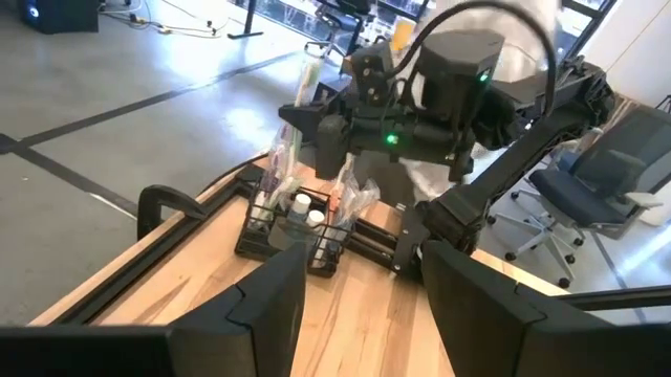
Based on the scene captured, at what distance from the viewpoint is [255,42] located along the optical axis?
4.245 m

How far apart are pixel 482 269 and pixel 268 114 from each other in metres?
2.879

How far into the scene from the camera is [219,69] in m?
3.205

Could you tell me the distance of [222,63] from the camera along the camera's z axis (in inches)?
133.05

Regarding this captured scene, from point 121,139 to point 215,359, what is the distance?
227.7cm

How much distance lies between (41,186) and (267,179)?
5.260 feet

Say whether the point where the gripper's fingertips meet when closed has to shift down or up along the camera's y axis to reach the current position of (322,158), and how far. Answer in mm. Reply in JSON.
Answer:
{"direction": "up", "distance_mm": 50}

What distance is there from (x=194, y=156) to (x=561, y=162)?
259.5 centimetres

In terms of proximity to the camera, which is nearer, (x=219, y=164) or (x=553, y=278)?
(x=219, y=164)

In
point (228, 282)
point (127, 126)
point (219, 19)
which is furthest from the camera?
point (219, 19)

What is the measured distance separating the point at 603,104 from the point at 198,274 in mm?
611

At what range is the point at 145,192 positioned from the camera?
49.6 cm

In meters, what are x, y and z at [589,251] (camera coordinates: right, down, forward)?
(2.042, 0.487, 2.720)

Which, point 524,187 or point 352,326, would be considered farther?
point 524,187

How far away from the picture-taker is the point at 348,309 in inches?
19.49

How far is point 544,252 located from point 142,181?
2.687 metres

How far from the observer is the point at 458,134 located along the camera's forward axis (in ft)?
1.075

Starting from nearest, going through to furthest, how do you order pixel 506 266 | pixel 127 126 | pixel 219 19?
pixel 506 266
pixel 127 126
pixel 219 19

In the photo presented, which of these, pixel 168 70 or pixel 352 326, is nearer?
pixel 352 326

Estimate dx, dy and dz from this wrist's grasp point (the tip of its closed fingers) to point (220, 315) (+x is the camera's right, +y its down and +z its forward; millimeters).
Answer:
(-31, 3, -49)

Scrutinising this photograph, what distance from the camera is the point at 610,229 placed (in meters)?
2.013

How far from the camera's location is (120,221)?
1.488 metres

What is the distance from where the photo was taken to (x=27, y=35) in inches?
97.54

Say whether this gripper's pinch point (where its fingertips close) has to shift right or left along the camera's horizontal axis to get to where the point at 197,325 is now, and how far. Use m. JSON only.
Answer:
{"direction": "left", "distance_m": 0.034}

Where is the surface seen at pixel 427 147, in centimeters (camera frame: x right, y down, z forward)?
(9.0, -4.5, 34.2)

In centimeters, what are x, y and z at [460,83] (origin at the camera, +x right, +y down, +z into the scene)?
(10.3, -9.1, 28.4)

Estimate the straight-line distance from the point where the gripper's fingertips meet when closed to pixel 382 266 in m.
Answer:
0.497
